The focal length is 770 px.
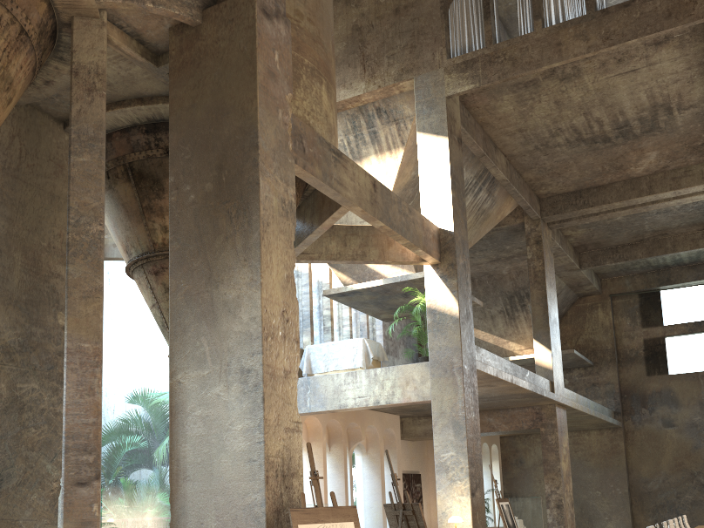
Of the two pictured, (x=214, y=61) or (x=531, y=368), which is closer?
(x=214, y=61)

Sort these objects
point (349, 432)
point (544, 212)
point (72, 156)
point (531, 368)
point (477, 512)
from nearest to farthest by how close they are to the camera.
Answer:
point (72, 156) < point (477, 512) < point (349, 432) < point (544, 212) < point (531, 368)

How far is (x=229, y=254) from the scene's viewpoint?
719 centimetres

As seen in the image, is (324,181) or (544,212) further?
(544,212)

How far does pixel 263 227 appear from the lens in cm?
713

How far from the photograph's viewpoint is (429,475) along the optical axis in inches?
890

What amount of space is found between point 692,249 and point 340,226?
14.9 metres

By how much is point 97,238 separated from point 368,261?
6822 mm

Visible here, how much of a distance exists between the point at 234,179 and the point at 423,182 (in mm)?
7405

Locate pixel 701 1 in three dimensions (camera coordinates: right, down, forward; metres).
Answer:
(5.45, -4.03, 12.78)

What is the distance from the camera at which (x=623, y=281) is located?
93.1 feet

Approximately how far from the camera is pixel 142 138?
997cm

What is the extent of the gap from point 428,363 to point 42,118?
750 cm

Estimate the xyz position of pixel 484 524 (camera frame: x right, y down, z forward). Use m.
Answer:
(2.28, 4.47, 12.73)

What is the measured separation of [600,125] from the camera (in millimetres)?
17188

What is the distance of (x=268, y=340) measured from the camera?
6.86 metres

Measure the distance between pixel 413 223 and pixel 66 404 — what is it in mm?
7373

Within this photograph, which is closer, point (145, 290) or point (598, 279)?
point (145, 290)

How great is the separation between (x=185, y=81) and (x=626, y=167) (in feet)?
46.2

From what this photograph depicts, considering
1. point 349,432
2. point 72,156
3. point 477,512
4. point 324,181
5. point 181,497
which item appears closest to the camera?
point 181,497

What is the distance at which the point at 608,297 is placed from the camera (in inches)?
1121

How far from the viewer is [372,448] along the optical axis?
19298mm

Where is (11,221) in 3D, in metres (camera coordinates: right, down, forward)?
(-3.93, -0.48, 8.96)
